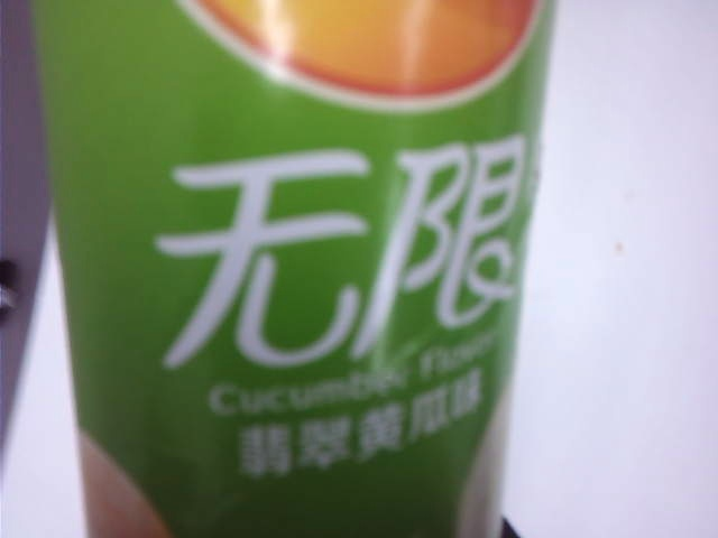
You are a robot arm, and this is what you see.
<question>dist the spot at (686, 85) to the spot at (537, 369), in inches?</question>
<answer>About 5.3 in apart.</answer>
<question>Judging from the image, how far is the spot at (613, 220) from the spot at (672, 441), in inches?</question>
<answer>~3.8 in</answer>
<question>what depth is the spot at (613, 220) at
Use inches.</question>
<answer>The depth is 8.6 in.</answer>
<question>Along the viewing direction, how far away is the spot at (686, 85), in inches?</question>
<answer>Roughly 8.4 in.</answer>
